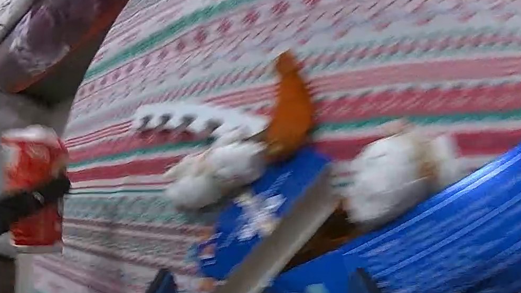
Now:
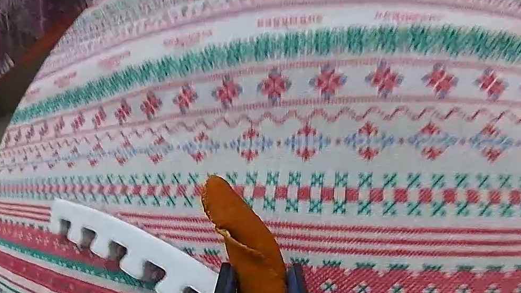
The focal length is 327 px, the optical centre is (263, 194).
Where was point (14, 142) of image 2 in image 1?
[89, 92]
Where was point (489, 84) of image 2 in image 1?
out of view
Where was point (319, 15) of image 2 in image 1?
out of view
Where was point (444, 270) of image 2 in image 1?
[396, 90]
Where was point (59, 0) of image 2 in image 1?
out of view
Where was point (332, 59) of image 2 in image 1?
out of view
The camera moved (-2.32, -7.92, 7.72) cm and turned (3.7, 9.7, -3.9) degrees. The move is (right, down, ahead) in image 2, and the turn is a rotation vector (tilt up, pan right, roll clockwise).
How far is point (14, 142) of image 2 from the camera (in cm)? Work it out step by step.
Same point in image 1: (89, 92)
Lens distortion: too large to triangulate
Depth by eye ≈ 27.6 cm
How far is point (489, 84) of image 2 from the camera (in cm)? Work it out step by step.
Same point in image 1: out of view, so can't triangulate
Depth by eye ≈ 13.0 cm
